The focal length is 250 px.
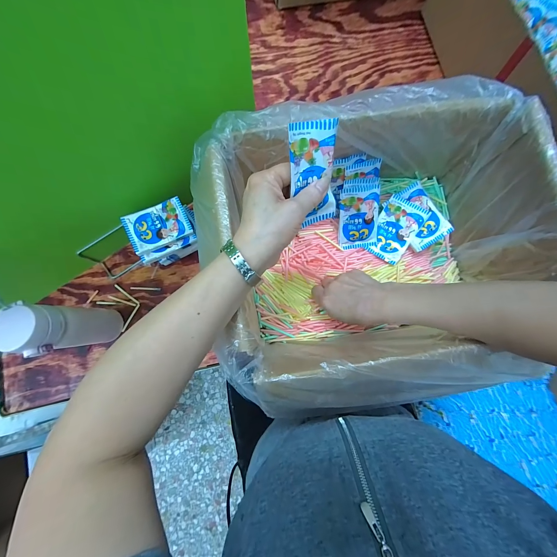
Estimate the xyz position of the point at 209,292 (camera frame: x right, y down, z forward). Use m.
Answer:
(-0.061, 0.012, 0.221)

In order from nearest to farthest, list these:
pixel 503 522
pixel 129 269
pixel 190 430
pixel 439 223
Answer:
pixel 503 522 → pixel 439 223 → pixel 129 269 → pixel 190 430

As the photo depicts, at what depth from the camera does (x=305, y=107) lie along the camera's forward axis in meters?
0.304

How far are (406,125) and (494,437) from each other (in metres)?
0.912

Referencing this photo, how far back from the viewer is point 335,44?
0.682m

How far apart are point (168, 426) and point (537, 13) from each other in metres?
1.606

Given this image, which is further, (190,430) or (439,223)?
(190,430)

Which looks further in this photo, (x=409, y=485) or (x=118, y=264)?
(x=118, y=264)

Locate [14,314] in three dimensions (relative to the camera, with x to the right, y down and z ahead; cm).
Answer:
(-35.7, 4.9, 33.8)

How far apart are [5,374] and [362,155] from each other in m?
0.793

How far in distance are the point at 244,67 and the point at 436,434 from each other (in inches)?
33.63

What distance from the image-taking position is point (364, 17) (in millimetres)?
708

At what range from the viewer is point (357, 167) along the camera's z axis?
39.5 cm

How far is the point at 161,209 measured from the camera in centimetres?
44.9

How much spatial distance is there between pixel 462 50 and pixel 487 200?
47.4 cm

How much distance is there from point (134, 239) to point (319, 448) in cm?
42.0

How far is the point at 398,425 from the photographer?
25.3 centimetres

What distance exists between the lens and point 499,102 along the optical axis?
0.319 m

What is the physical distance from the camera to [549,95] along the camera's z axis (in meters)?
0.423

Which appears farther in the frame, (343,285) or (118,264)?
(118,264)

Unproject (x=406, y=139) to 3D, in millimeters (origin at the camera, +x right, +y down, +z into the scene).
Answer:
(186, -201, 362)

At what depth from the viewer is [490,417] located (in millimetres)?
750

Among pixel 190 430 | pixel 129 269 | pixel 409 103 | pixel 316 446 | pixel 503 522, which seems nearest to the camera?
pixel 503 522
